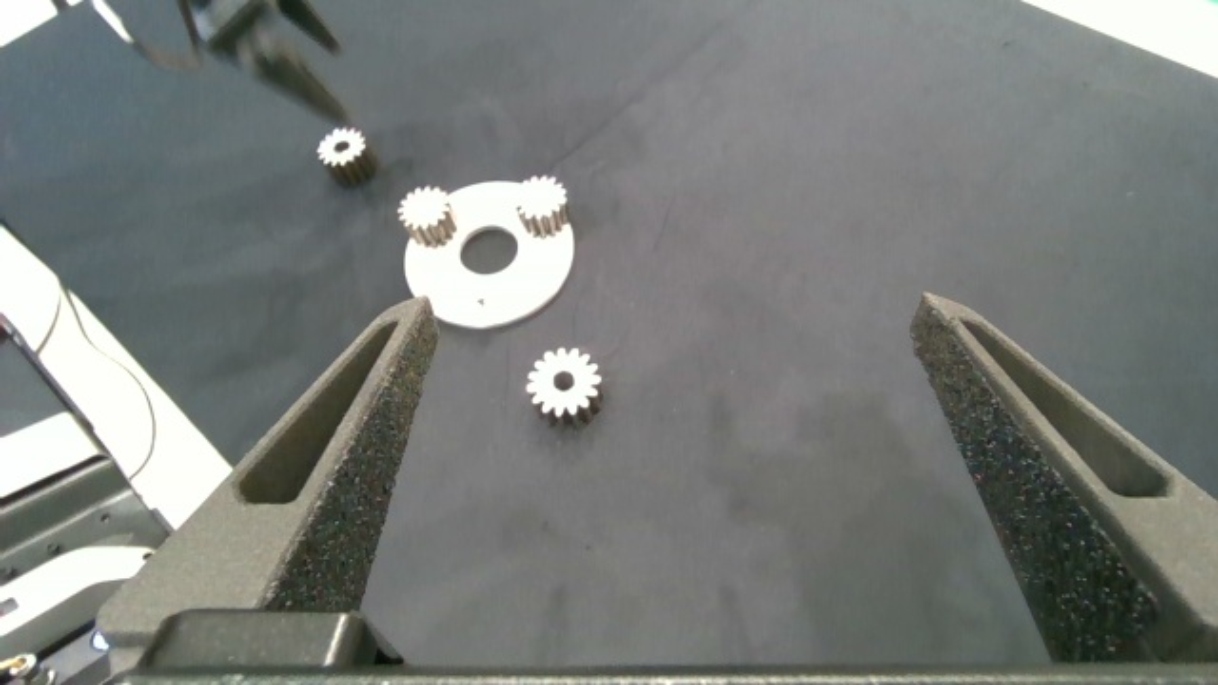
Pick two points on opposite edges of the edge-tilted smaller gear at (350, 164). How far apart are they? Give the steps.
True size ≈ 5.0 cm
Edges: (333, 132), (360, 182)
Apparent size = √((360 - 333)² + (182 - 132)²) = 57 px
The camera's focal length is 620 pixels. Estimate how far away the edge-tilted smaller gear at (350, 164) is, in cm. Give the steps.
Distance = focal length × true size / apparent size = 620 × 5.0 / 57 = 54.4 cm
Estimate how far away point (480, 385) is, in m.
0.461
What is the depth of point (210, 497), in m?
0.076
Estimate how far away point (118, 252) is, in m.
0.532
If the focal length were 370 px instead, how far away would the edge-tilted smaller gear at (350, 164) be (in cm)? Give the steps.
Distance = focal length × true size / apparent size = 370 × 5.0 / 57 = 32.5 cm
